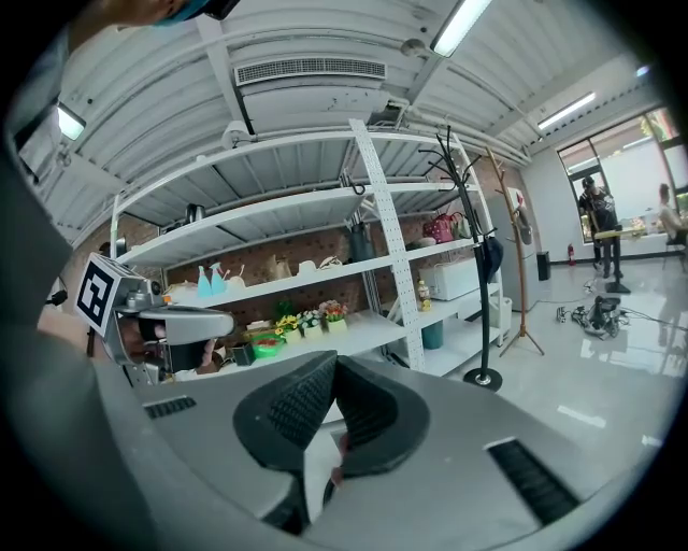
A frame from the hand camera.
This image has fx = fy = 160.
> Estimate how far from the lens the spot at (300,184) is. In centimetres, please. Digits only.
134.5
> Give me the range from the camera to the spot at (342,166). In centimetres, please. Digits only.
120.2
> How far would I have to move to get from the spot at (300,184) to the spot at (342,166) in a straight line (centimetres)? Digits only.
41.5
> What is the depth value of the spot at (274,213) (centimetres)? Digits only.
91.0
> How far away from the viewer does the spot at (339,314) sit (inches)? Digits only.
41.4
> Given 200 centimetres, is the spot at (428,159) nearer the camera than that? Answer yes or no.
Yes
